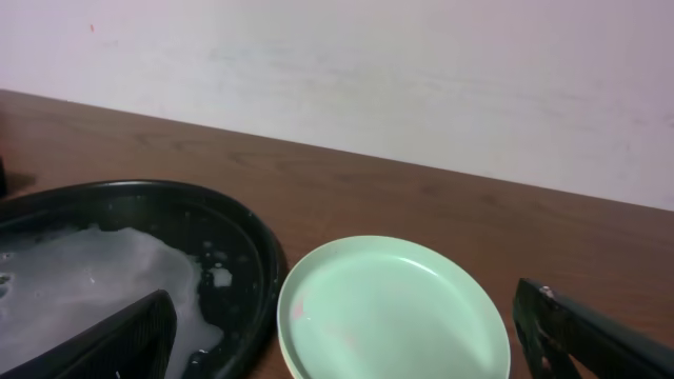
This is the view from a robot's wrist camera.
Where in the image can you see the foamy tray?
(253, 237)
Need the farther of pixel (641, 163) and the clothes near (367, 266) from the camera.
not found
